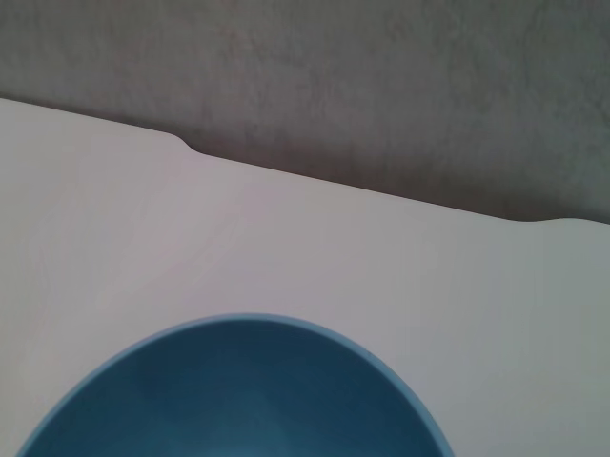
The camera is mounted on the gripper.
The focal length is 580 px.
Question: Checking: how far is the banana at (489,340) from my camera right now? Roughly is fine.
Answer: I can't spot any banana.

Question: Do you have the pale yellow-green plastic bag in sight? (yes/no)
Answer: No.

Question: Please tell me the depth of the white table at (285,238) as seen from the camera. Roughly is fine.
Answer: I'd say 48cm.

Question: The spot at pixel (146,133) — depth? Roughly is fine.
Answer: It's about 64cm away.

